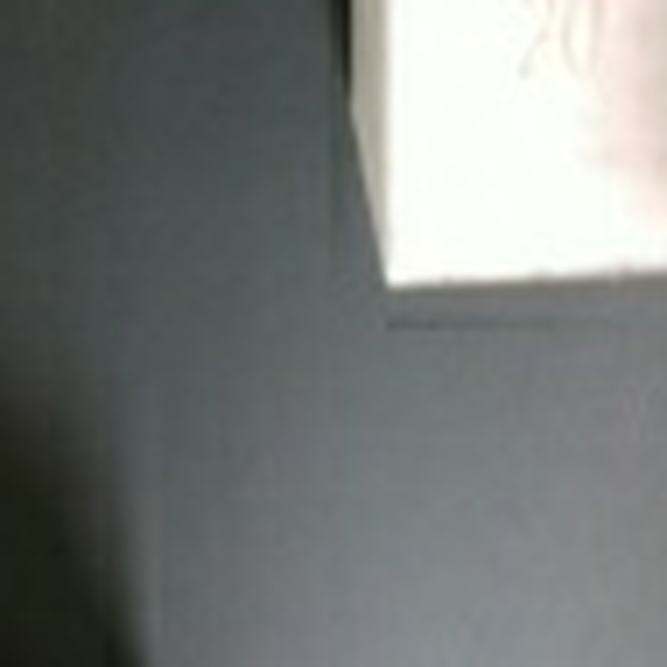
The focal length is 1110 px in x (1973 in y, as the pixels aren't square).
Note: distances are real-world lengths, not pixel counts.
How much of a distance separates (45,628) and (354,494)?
0.128 feet

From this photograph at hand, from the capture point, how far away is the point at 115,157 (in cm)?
12.5

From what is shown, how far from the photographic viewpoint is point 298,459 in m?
0.14

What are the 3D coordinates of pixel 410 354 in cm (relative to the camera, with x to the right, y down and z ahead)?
(0.9, 0.1, 13.4)

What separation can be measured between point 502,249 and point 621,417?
0.151 ft

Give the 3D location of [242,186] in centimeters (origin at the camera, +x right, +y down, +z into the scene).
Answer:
(-1.0, -1.0, 12.7)

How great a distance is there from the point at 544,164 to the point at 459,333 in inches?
1.49

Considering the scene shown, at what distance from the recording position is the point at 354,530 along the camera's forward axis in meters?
0.14

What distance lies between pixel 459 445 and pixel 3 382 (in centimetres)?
5.5

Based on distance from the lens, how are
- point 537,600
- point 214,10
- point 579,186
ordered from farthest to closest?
point 537,600 > point 214,10 > point 579,186

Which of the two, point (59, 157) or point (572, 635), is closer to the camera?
point (59, 157)

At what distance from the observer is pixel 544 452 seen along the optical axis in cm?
13.8

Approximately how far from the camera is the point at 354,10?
117 millimetres

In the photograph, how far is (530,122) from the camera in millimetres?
96

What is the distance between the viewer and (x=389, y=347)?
0.13 meters

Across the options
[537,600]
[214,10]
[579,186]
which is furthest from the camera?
[537,600]

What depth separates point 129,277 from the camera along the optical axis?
0.420 feet

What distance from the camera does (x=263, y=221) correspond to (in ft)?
0.42

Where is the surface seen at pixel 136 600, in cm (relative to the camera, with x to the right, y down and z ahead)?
(-2.4, 1.8, 13.8)

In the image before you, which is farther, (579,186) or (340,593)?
(340,593)

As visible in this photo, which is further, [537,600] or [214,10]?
[537,600]

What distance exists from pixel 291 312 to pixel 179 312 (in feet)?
0.04
